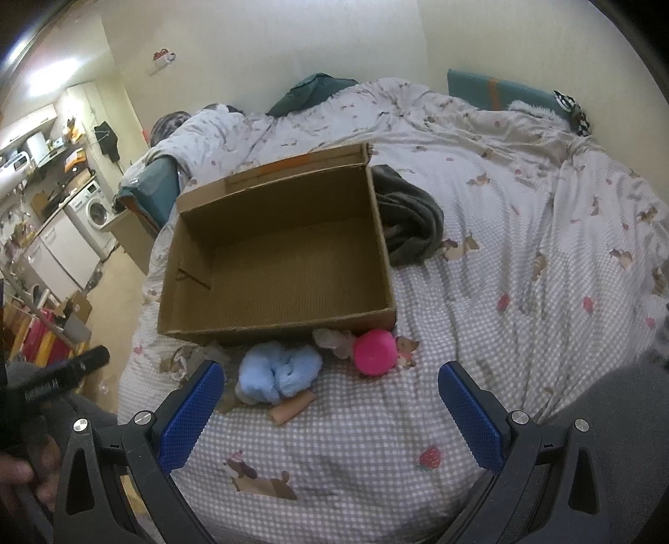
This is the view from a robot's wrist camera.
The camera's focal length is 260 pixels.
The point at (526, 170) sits 44.3 centimeters from the camera.
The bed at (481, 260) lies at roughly 32.6 centimeters from the camera.
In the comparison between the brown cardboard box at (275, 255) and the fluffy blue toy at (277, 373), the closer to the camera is the fluffy blue toy.
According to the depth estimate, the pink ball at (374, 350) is 25.1 centimeters from the camera.
